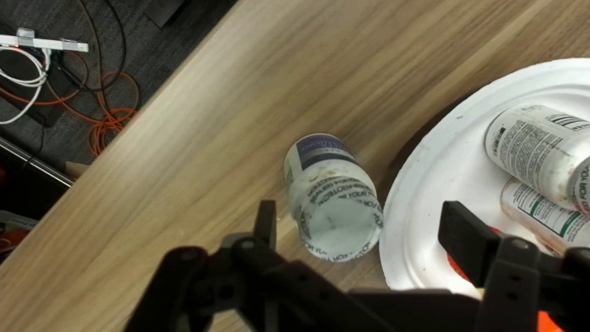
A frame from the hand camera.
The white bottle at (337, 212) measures 4cm across.
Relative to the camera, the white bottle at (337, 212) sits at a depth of 15cm.
